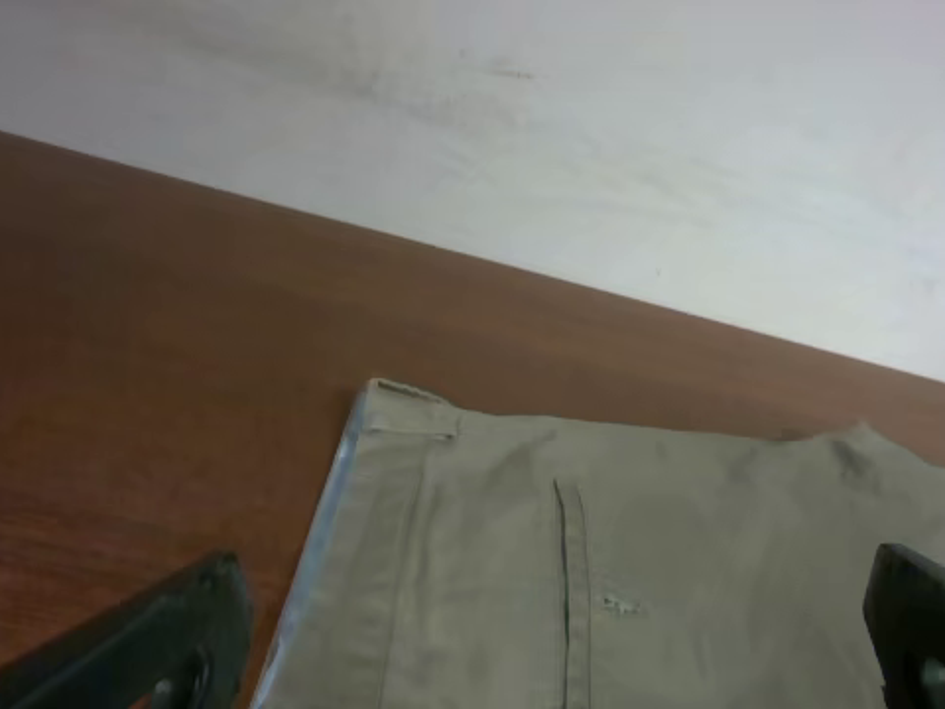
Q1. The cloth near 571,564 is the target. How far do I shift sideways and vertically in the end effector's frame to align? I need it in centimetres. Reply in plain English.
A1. The alignment correction needed for the cloth near 571,564 in gripper coordinates is 0.5cm to the right and 16.8cm down.

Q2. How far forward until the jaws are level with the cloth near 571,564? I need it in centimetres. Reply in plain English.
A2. In the pointing direction, the distance still to close between the jaws and the cloth near 571,564 is 17.8cm.

